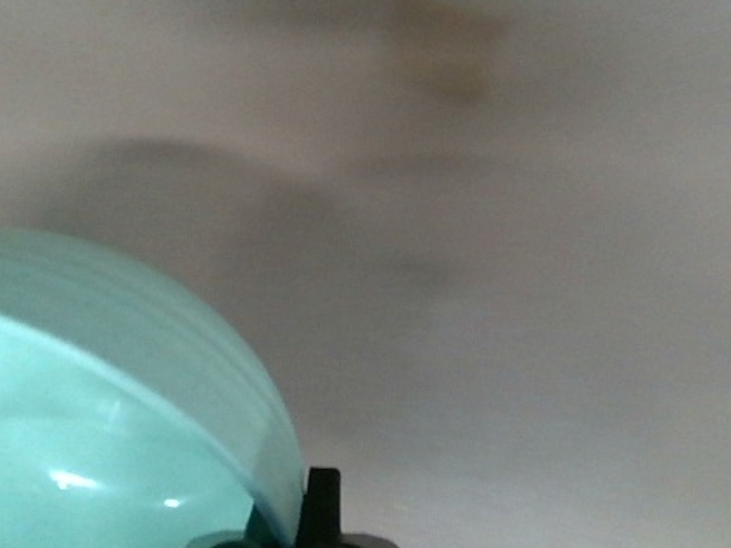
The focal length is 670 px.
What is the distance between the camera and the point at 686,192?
0.617 ft

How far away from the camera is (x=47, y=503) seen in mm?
177

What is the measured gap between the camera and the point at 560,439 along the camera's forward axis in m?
0.247

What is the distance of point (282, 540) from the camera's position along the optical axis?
0.127 meters

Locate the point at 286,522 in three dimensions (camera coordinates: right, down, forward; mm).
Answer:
(-15, 47, 127)

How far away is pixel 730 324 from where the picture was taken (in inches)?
8.24

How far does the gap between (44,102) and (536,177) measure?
5.89 inches

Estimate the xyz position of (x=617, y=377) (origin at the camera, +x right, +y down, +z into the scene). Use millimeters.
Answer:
(85, 35, 227)

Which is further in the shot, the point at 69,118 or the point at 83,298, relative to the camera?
the point at 69,118

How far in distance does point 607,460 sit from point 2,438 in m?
0.201

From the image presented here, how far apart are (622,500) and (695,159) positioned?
0.464 feet

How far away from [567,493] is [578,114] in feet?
0.505

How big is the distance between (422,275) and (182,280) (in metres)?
0.083

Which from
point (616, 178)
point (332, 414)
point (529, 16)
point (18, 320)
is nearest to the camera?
point (18, 320)

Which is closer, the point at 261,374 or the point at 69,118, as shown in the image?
the point at 261,374

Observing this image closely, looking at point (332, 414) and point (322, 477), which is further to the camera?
point (332, 414)

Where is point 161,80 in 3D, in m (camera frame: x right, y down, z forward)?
(-0.059, -0.056, 0.192)

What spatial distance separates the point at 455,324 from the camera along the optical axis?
22.5cm

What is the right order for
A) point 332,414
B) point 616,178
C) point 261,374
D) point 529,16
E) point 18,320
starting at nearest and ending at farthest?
point 18,320 → point 261,374 → point 529,16 → point 616,178 → point 332,414

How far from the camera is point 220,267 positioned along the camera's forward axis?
226 mm

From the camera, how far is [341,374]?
245 mm

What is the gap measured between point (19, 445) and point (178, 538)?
1.94 inches

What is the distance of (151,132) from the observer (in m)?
0.201
